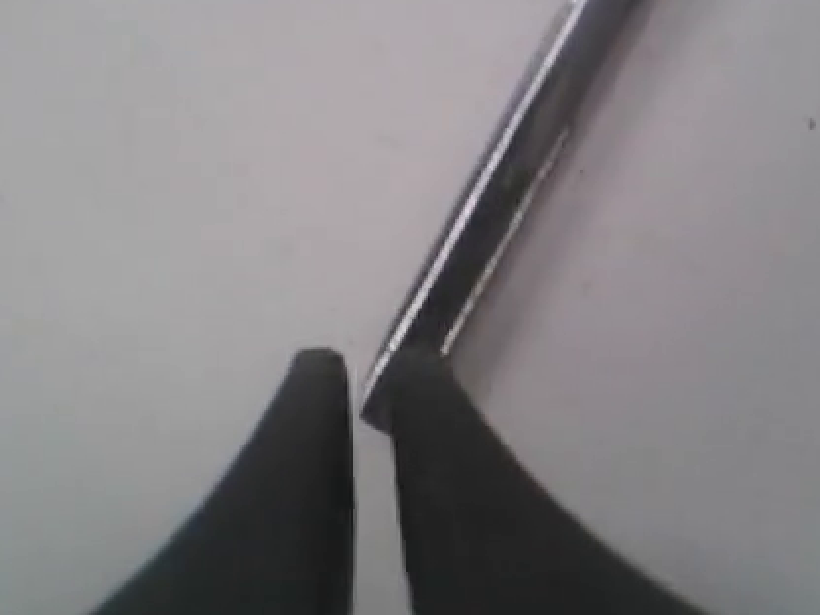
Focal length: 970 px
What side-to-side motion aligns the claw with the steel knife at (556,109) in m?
0.034m to the right

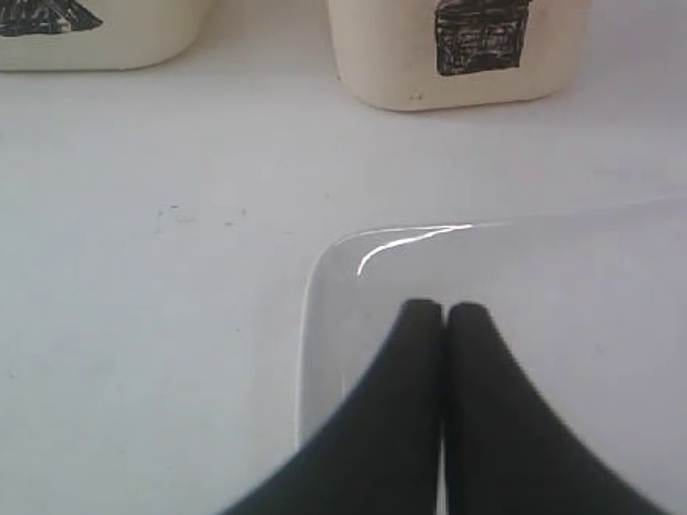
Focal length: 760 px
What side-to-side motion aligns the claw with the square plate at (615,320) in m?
0.080m to the right

